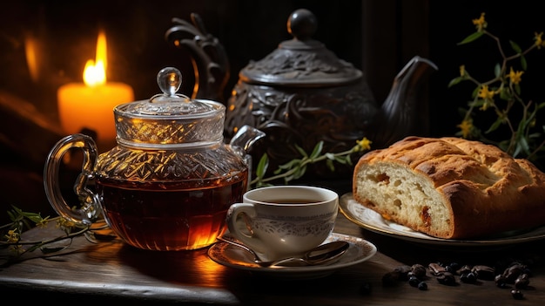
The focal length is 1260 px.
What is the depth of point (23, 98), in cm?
159.8
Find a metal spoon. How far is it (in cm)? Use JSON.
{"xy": [307, 258], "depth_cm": 105.4}
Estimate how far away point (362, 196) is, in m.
1.20
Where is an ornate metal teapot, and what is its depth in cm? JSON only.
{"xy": [301, 92], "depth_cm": 135.6}
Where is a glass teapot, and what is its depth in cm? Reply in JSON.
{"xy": [158, 172], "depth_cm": 108.4}
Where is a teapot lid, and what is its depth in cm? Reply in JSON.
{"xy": [300, 60], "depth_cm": 137.8}
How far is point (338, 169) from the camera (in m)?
1.36
